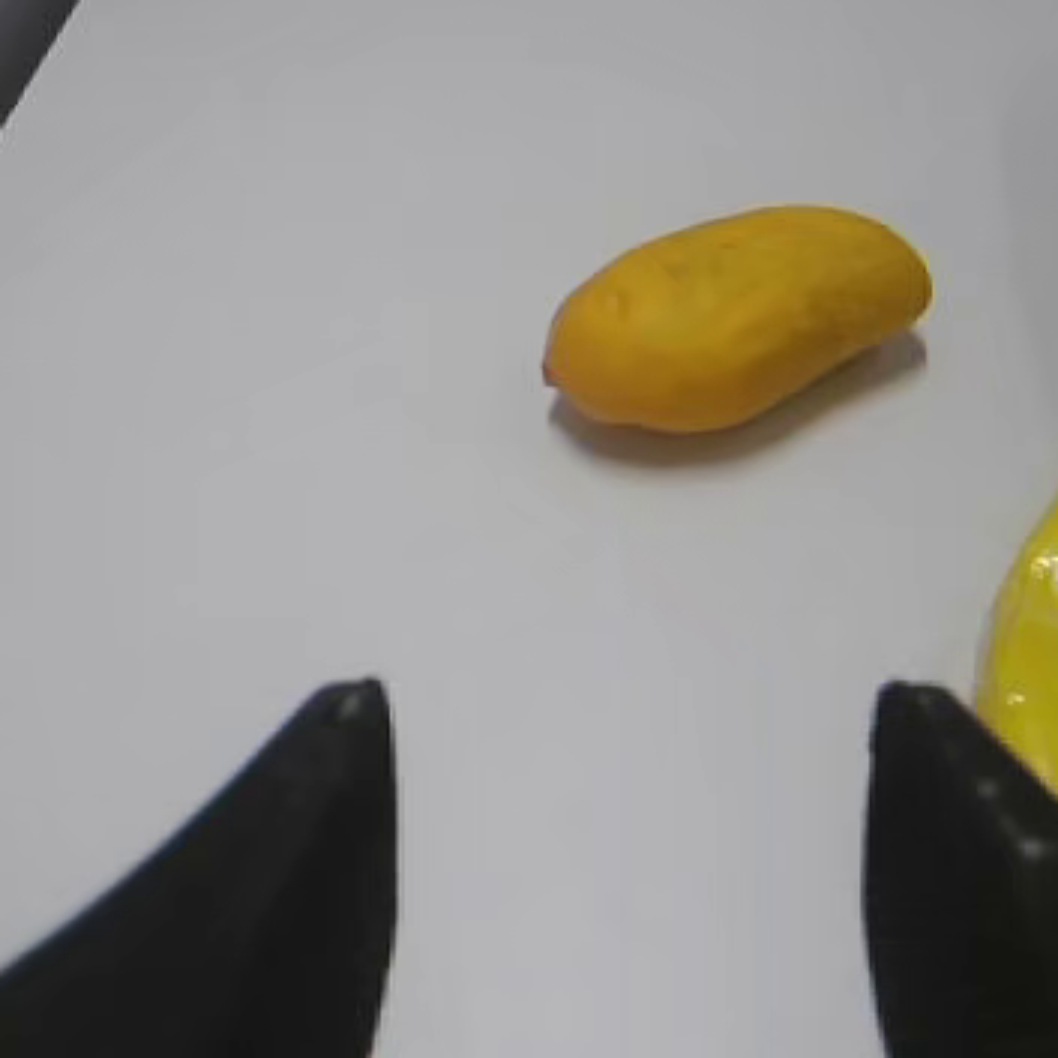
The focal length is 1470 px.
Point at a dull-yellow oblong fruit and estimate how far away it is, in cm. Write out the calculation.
Position in the image: (717, 319)
Endpoints: (568, 395), (890, 235)
Size in the image = √((890 - 568)² + (395 - 235)²) = 360 px
Physical size ≈ 10.3 cm
Distance from the camera = focal length × physical size / size in the image = 1470 × 10.3 / 360 = 42.1 cm
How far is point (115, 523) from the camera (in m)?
0.408
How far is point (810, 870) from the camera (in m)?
0.339
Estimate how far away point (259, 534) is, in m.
0.405
